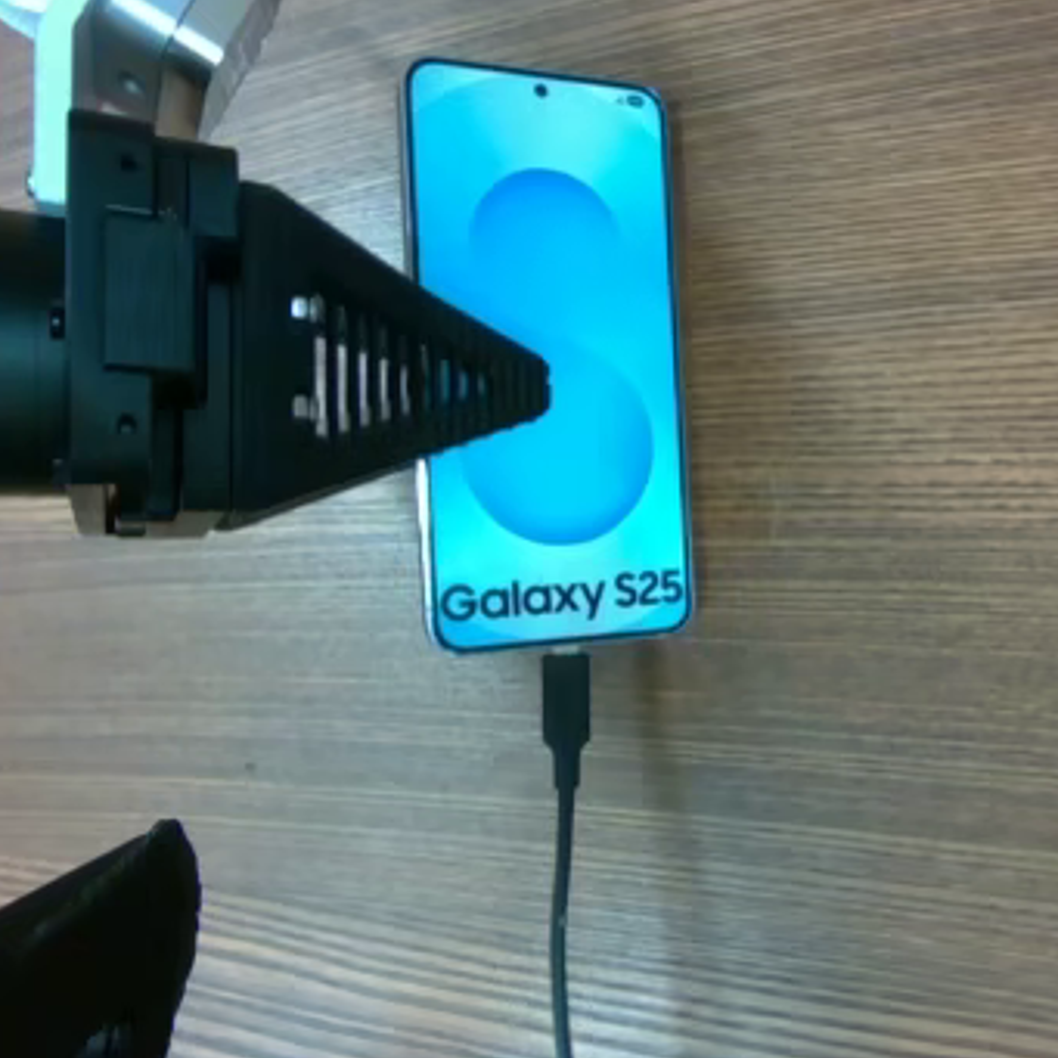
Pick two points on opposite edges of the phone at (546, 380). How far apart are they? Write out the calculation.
Real size ≈ 14.4 cm
Edge pixels: (530, 73), (561, 640)
Apparent size = √((561 - 530)² + (640 - 73)²) = 568 px
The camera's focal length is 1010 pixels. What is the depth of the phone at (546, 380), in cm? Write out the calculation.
Distance = focal length · real size / apparent size = 1010 · 14.4 / 568 = 25.6 cm
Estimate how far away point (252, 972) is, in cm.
32.9
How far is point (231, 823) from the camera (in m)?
0.33
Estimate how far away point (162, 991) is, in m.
0.09
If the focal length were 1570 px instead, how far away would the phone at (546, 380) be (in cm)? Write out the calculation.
Distance = focal length · real size / apparent size = 1570 · 14.4 / 568 = 39.8 cm
